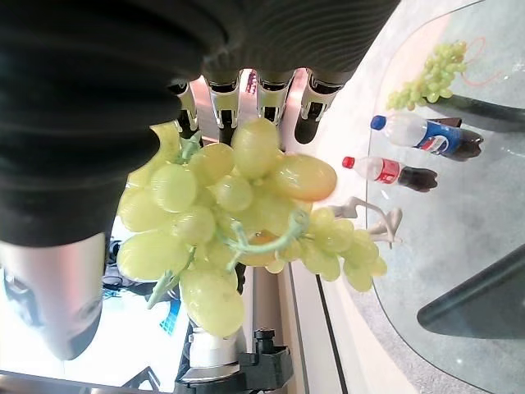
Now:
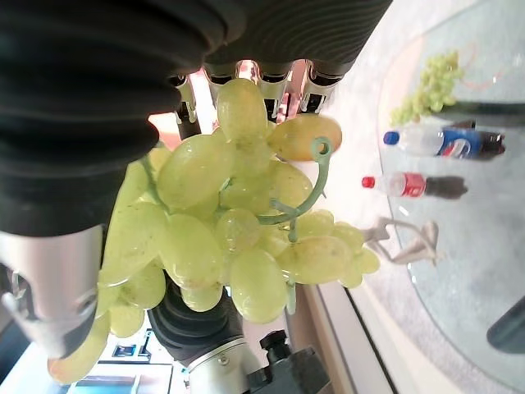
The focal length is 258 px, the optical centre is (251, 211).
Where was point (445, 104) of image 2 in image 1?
[440, 96]
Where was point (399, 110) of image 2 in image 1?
[397, 94]
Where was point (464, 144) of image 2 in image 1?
[443, 141]
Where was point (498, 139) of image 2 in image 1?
[476, 141]
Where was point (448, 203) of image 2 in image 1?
[417, 194]
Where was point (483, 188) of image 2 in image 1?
[452, 186]
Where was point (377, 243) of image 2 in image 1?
[345, 220]
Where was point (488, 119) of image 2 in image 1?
[476, 119]
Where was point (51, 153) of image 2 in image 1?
on the gripper
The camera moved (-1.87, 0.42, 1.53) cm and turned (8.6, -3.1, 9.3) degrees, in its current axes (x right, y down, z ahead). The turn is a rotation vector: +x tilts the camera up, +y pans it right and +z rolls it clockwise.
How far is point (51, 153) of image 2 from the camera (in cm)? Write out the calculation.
Match in image 1: it moves with the camera, so can't triangulate
Depth by eye ≈ 4.3 cm
